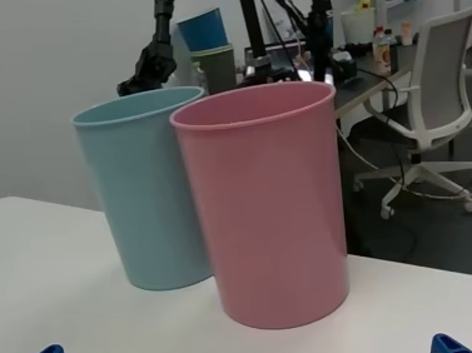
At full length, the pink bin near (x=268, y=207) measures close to 267 millimetres.
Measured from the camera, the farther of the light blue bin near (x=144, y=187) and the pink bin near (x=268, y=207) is the light blue bin.
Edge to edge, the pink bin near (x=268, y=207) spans 143 millimetres.
